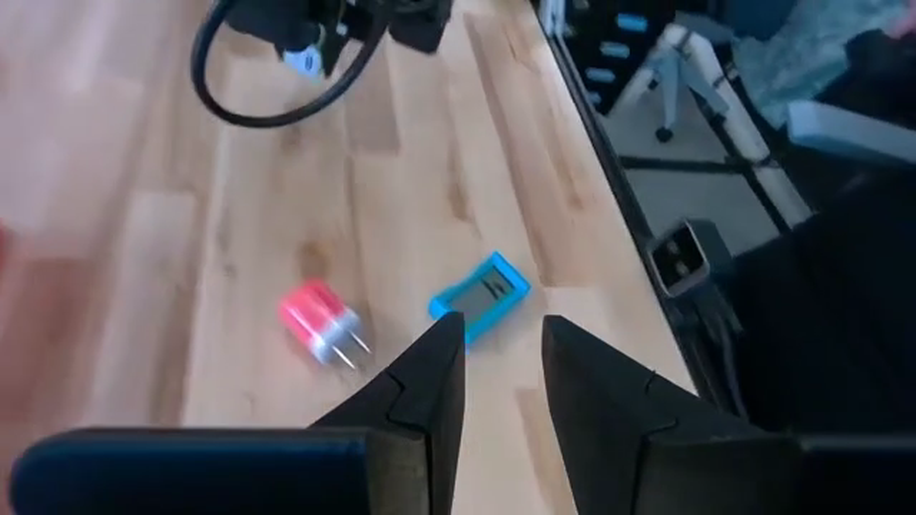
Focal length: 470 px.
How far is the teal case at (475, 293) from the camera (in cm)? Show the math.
Physical size ≈ 3.6 cm
Edge pixels: (464, 278), (497, 323)
Apparent size = sqrt((497 - 464)^2 + (323 - 278)^2) = 56 px
Depth = focal length * physical size / apparent size = 470 * 3.6 / 56 = 30.2 cm
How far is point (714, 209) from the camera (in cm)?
173.0
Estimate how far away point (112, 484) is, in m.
0.035
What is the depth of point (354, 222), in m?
0.321
